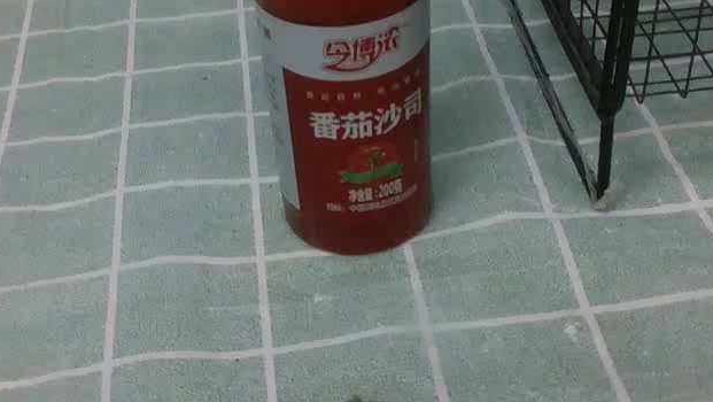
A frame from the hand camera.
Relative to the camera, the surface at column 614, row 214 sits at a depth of 0.34 m.
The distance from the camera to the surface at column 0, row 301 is 0.33 m.
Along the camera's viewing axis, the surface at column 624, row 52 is 0.30 m out.
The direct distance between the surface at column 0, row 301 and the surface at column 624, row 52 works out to 0.21 m.
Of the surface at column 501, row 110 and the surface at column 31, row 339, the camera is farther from the surface at column 501, row 110.
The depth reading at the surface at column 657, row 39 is 0.42 m.
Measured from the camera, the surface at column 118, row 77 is 0.42 m away.
